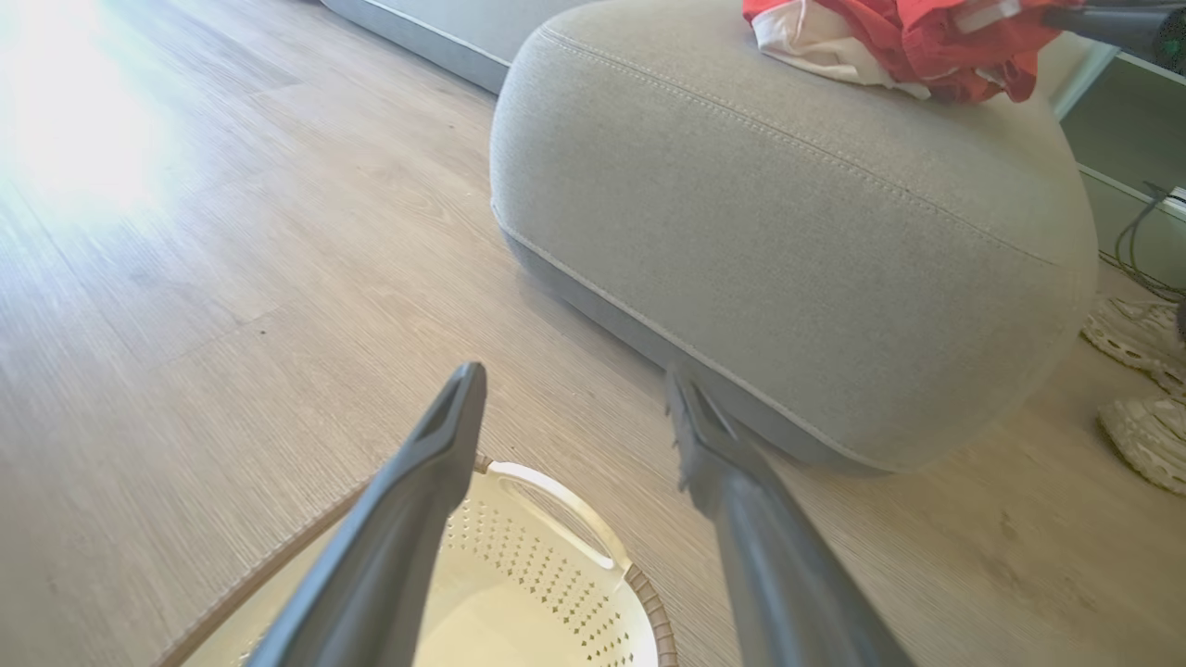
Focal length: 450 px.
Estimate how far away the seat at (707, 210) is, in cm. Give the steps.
True size ≈ 55.6 cm
Edge pixels: (490, 147), (1080, 320)
Size in pixels = √((1080 − 490)² + (320 − 147)²) = 615 px
Depth = focal length × true size ÷ size in pixels = 450 × 55.6 ÷ 615 = 40.7 cm
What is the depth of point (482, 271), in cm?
68.7
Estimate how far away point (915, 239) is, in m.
0.327
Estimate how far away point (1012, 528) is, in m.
0.541
